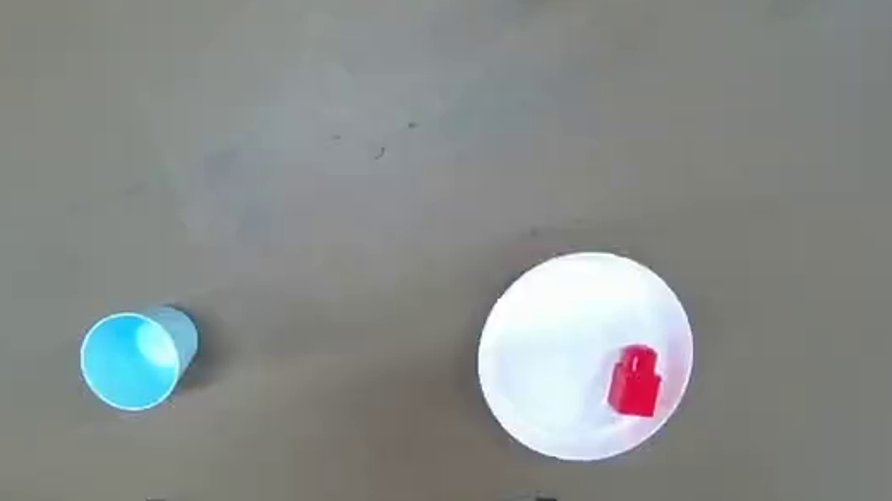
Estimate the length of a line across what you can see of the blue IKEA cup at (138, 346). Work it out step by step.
Actual size ≈ 8.1 cm
Edge pixels: (133, 312), (148, 407)
Apparent size = √((148 - 133)² + (407 - 312)²) = 96 px
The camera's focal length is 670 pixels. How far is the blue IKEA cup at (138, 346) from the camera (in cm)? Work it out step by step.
Depth = focal length · actual size / apparent size = 670 · 8.1 / 96 = 56.5 cm
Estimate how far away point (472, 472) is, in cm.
60.6
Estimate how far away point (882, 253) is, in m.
0.570
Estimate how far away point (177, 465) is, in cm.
60.5
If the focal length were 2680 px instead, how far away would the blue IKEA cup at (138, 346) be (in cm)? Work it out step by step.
Depth = focal length · actual size / apparent size = 2680 · 8.1 / 96 = 226.1 cm
